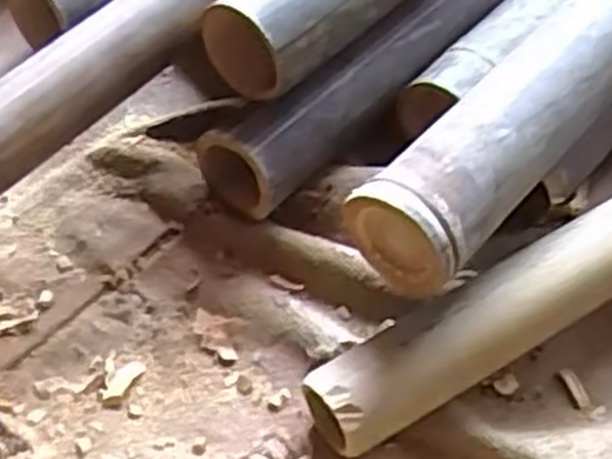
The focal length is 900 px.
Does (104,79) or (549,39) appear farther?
(549,39)

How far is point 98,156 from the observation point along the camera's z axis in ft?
2.13

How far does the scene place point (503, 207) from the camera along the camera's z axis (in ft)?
1.83

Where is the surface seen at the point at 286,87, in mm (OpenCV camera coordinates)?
(-14, -96, 603)

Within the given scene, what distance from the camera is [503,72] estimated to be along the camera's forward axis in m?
0.61

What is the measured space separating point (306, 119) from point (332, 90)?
0.109ft

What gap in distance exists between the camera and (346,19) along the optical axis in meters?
0.61

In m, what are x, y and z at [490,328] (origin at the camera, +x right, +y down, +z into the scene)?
(0.108, 0.058, 0.551)

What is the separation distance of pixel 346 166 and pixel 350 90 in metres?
0.05

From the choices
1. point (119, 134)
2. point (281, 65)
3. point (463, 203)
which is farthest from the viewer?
point (119, 134)

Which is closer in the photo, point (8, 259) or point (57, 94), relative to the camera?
point (57, 94)

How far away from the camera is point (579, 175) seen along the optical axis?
0.65 metres

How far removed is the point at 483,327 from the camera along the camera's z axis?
21.59 inches

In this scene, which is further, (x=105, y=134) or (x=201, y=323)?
(x=105, y=134)

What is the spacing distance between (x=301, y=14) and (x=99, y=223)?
0.20 meters

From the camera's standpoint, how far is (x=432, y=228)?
0.51m

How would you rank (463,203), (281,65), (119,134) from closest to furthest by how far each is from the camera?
(463,203) < (281,65) < (119,134)

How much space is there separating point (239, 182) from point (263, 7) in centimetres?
12.7

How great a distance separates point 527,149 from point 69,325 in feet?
1.01

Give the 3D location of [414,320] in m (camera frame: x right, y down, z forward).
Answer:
(0.065, 0.054, 0.559)

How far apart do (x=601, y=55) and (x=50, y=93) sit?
0.36m

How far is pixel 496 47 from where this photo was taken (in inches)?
25.95

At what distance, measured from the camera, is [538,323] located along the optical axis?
0.56 metres
